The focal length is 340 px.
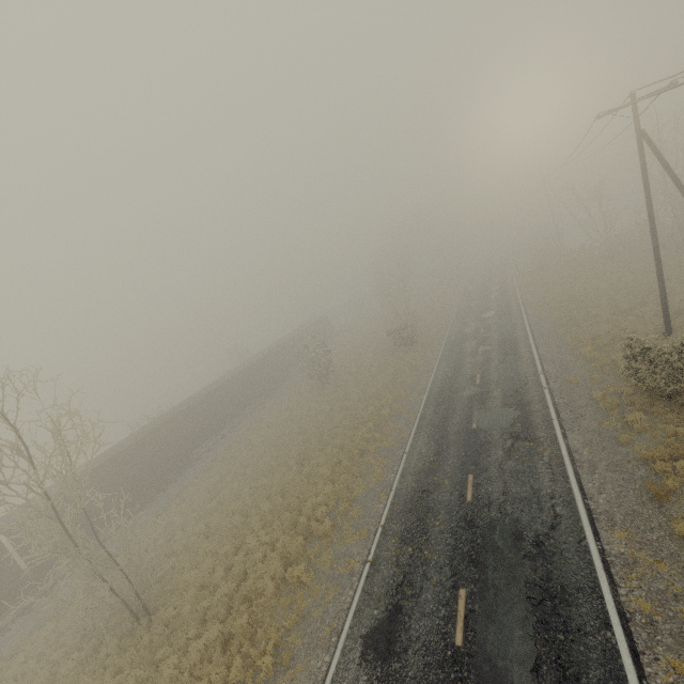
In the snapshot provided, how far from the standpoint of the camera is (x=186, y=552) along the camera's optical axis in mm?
18609

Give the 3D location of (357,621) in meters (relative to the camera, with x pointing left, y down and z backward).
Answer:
(-0.49, 8.87, -10.85)

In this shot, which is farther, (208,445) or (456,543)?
(208,445)

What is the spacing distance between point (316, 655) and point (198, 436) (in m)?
23.1

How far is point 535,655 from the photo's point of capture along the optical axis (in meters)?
8.13

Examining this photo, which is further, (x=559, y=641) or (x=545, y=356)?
(x=545, y=356)

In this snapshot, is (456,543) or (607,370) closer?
(456,543)

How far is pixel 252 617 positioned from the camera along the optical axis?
12.7 metres

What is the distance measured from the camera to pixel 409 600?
1069 centimetres

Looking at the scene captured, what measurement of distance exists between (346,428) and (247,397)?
53.5ft

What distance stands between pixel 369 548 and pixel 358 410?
12.7 meters

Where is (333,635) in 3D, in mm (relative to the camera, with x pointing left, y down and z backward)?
(255, 9349, -10898)

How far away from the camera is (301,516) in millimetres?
17422

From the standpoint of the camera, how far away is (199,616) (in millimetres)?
13578

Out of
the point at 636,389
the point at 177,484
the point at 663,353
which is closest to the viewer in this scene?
the point at 663,353

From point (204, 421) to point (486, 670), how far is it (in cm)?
2812

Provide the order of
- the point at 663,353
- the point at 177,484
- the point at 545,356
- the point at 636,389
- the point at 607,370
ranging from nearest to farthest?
the point at 663,353 → the point at 636,389 → the point at 607,370 → the point at 545,356 → the point at 177,484

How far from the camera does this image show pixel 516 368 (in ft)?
72.1

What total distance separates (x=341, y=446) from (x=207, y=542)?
360 inches

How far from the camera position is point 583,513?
11.0 meters

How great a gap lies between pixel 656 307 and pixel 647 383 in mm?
11156
